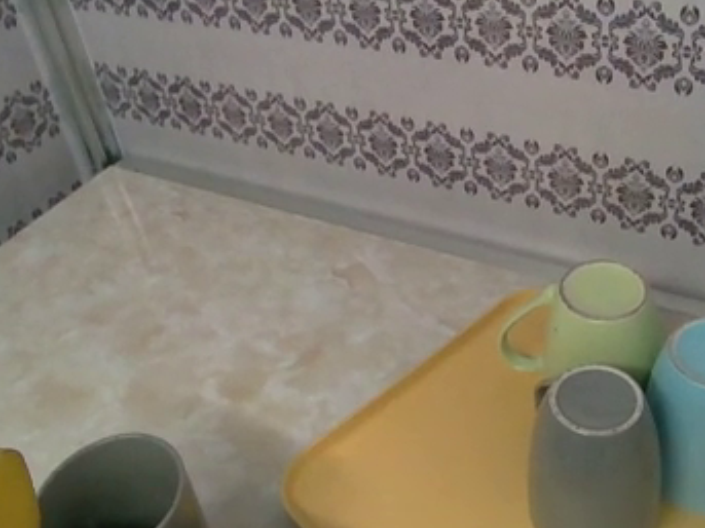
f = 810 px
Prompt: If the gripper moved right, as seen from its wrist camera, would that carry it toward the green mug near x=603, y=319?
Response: Yes

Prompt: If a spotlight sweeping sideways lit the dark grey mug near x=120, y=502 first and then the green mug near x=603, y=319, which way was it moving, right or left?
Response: Right

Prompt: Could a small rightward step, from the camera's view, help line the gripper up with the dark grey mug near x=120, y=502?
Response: No

